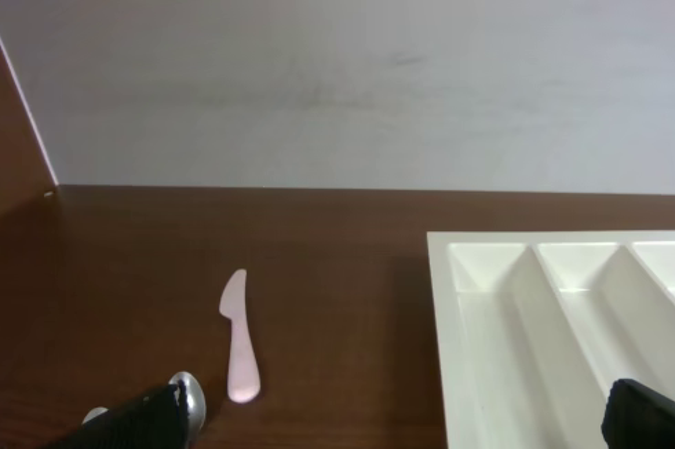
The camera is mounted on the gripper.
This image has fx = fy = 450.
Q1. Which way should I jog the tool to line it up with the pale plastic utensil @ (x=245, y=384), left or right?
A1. Left, I think.

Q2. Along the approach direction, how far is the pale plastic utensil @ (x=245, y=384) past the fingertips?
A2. About 16.4 cm, forward only.

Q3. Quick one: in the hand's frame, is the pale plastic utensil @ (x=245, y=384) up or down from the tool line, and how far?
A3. It's 14.7 cm down.

